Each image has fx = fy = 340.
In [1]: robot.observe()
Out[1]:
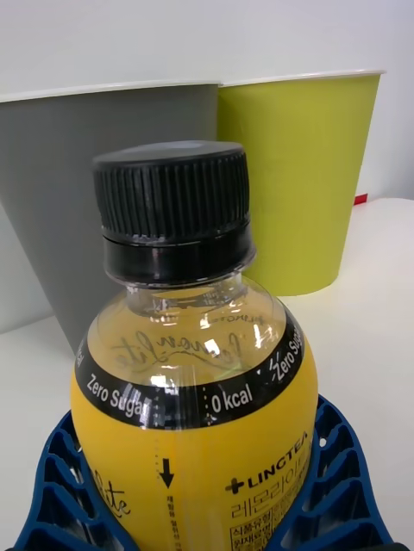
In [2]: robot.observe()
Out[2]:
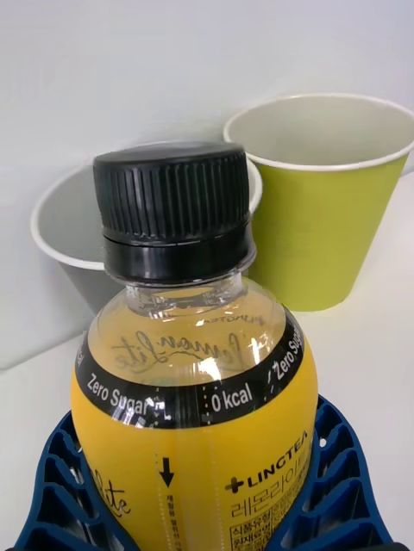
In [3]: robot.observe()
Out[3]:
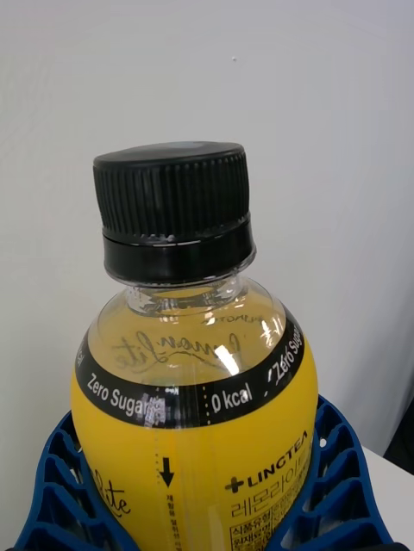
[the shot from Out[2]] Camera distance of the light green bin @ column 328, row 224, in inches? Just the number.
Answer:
13.7
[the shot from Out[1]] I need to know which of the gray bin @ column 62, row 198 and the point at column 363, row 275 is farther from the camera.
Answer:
point at column 363, row 275
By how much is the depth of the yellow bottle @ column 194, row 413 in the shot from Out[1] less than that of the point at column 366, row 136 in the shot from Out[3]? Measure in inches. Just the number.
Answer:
10.9
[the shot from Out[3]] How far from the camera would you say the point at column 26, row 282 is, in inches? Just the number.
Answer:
6.0
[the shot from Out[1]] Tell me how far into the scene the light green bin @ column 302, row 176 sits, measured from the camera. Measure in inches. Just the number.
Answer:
12.9
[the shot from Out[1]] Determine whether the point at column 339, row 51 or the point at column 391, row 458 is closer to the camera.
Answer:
point at column 391, row 458
